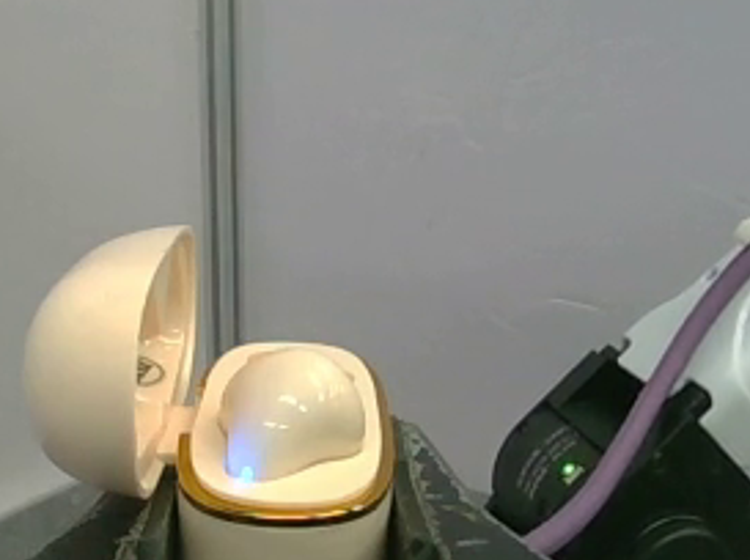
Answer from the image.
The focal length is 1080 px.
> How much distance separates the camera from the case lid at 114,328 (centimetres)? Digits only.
10.3
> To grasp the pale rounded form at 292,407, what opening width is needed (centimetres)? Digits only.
1.5
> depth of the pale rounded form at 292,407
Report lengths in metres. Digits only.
0.110
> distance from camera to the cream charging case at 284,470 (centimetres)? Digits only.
10.6
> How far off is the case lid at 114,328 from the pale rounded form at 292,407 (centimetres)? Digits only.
2.0
